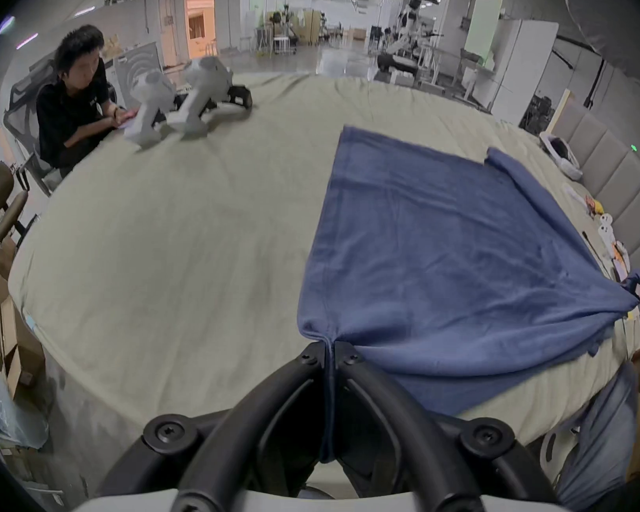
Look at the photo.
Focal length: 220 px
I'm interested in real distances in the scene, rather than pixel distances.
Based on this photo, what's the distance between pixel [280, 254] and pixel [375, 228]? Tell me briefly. Close to 11.8 centimetres.
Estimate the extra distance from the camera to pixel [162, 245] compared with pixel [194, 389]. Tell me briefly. 8.0 centimetres.
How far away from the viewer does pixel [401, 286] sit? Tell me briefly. It's roughly 22.3 centimetres from the lens.
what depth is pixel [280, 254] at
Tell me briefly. About 24.1 centimetres.
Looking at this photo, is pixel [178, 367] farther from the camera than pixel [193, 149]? No.
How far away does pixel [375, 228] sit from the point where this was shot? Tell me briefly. It's 26.6 centimetres away.
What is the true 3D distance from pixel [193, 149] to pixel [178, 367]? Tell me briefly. It's about 38.5 centimetres.
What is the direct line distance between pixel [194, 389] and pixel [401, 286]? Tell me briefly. I get 22.8 centimetres.
